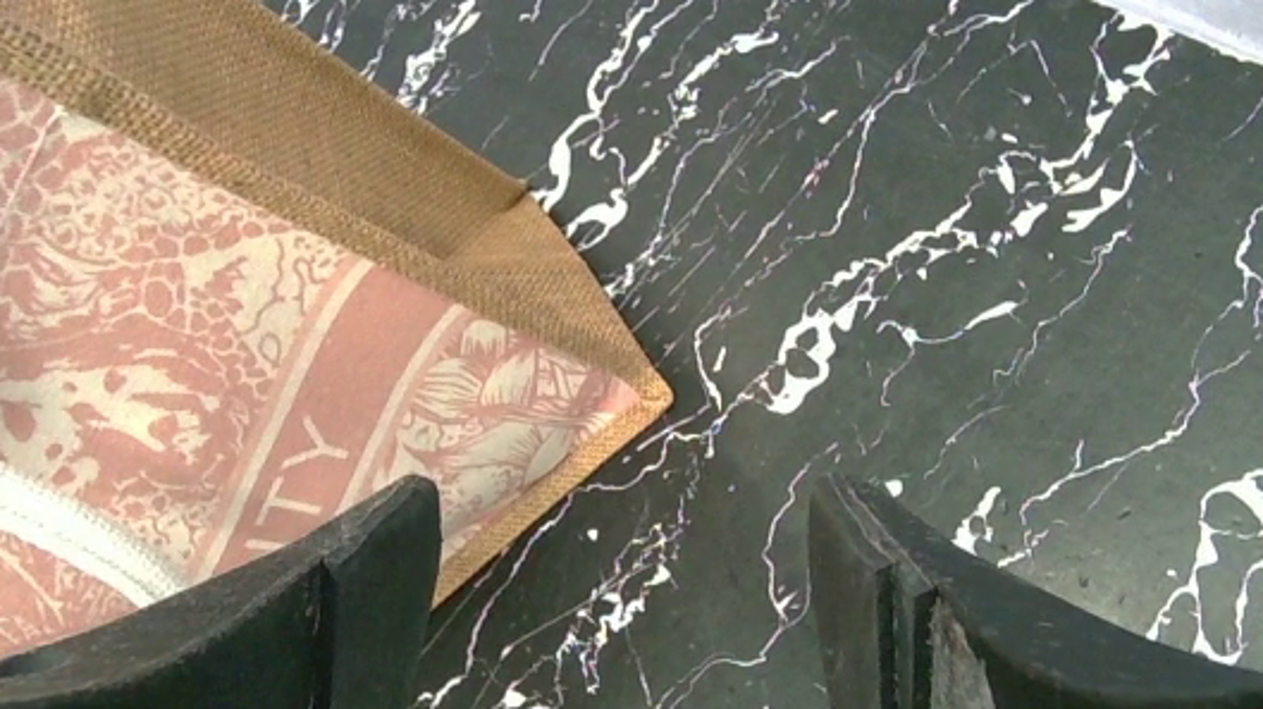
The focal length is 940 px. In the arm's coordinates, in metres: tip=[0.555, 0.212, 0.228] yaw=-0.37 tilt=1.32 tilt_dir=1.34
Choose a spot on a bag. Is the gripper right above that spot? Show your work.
Bag: at (196, 328)
Where the gripper would land: (914, 644)
Gap right in the picture ~ -0.145 m
Gap up in the picture ~ 0.072 m
Picture right, in the arm's axes = (cos(yaw), sin(yaw)) = (cos(-0.37), sin(-0.37)) = (0.932, -0.362)
Picture up, in the arm's axes = (-sin(yaw), cos(yaw)) = (0.362, 0.932)
Move = gap right * picture right + gap up * picture up = -0.145 * (0.932, -0.362) + 0.072 * (0.362, 0.932) = (-0.109, 0.120) m
New position = tip + move = (0.555, 0.212) + (-0.109, 0.120) = (0.446, 0.332) m
Length of the move = sqrt((-0.109)**2 + 0.120**2) = 0.162 m
Lined up (within 0.02 m)? 0.162 >= 0.02, so no
